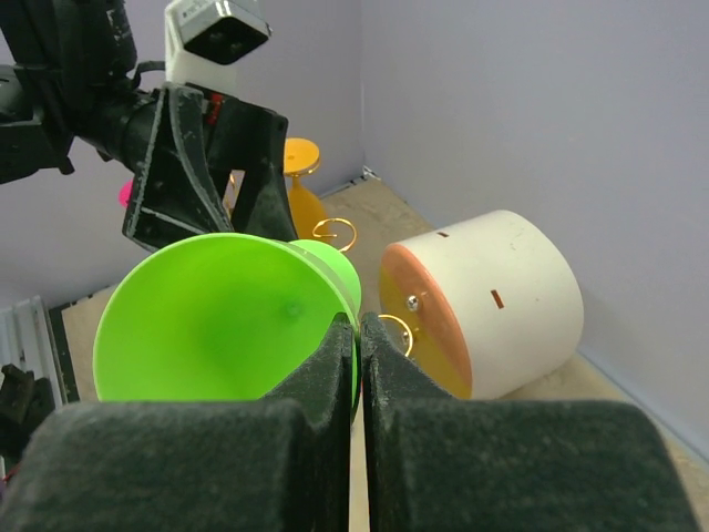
Q: please estimate depth for point (218, 385)
[centimetres] Number only.
A: 16.9
Q: At what distance from the camera does point (71, 183) appear, in centimetres? Number only.
A: 72.2
Q: Camera-to-point (685, 77) range, in centimetres? Number only.
A: 43.8
Q: Which is further into the scene, point (438, 362) or point (178, 45)?
A: point (438, 362)
Q: camera to point (78, 45) distance pls
[centimetres] Number only.
A: 26.5
